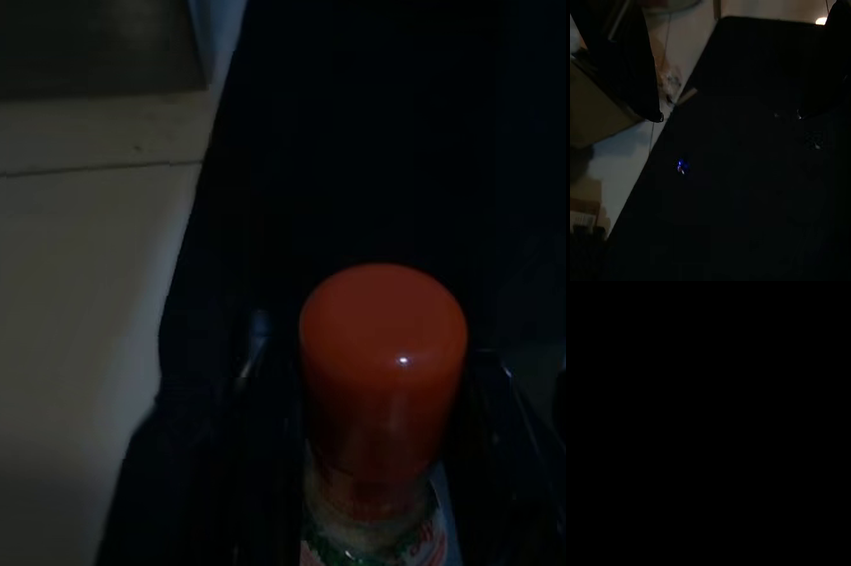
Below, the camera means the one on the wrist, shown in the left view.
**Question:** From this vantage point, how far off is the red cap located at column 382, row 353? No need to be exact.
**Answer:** 68 millimetres

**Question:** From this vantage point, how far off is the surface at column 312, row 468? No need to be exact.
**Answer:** 87 millimetres

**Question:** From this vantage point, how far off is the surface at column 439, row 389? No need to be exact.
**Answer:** 69 millimetres

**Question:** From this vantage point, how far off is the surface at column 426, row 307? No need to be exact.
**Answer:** 74 millimetres

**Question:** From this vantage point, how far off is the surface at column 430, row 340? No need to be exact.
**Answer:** 69 millimetres

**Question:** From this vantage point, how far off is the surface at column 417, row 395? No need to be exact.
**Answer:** 68 millimetres

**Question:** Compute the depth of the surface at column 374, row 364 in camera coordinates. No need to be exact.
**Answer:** 67 millimetres

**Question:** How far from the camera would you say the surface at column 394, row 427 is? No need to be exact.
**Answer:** 72 millimetres

